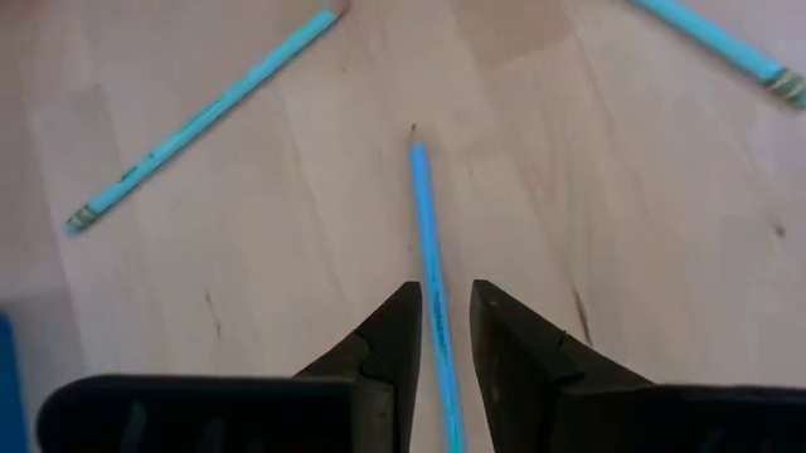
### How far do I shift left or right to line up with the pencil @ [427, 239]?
0.1cm to the left.

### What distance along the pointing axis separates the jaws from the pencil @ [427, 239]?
~7.6cm.

